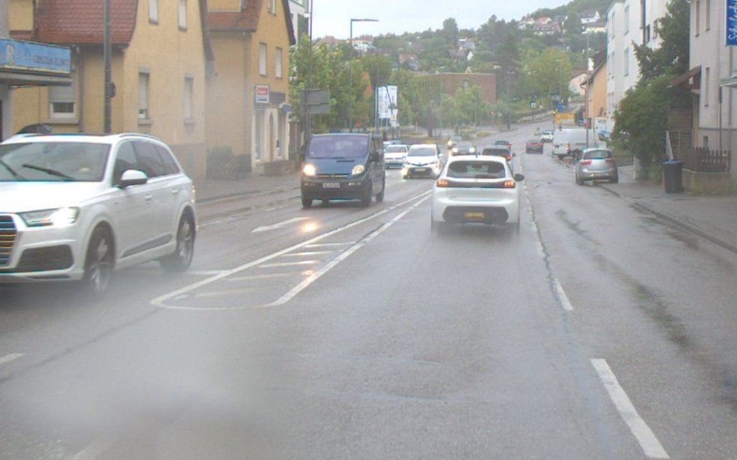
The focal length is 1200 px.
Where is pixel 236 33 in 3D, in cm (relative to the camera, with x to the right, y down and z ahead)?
(-594, -840, 5434)

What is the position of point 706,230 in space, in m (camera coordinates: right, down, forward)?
(6.78, 0.03, 23.82)

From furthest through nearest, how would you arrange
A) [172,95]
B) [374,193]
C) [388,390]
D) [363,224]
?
[172,95], [374,193], [363,224], [388,390]

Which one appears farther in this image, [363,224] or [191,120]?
[191,120]

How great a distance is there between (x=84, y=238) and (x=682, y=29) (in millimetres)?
45057

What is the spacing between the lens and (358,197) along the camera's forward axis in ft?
108

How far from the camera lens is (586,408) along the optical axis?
297 inches

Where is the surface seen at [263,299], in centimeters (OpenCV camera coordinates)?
(-112, 71, 1323)

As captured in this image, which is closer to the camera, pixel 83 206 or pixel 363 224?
pixel 83 206

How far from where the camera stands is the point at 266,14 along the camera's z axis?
57.4 metres

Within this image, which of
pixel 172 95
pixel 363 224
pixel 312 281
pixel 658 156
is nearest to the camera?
pixel 312 281

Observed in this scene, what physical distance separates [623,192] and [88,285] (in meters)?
33.4

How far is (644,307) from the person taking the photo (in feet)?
41.9

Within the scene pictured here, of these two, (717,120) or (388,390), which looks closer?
(388,390)

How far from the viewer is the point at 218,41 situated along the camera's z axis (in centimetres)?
5488

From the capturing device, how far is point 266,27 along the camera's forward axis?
57706 millimetres

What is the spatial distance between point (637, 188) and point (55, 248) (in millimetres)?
38026

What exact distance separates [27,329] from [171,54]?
1211 inches

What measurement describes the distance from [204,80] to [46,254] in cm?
3434

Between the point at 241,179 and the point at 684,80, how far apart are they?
63.3 feet

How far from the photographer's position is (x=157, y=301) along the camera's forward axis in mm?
12848

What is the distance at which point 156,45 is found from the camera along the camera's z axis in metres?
40.6

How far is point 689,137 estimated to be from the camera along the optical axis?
5036cm
